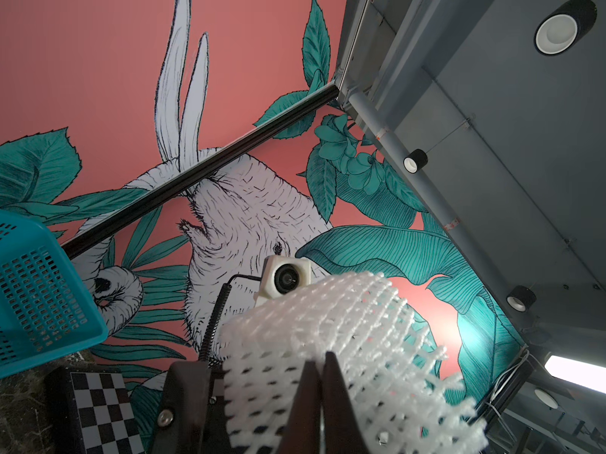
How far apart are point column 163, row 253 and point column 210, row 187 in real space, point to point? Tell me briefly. Somewhere around 21.8 centimeters.
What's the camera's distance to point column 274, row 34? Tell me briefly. Estimated at 57.7 centimeters.
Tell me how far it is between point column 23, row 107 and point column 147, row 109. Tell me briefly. About 17.4 centimeters, straight-line.
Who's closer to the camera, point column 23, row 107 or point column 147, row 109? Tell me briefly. point column 23, row 107
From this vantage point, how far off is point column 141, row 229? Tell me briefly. Around 75.2 centimeters.
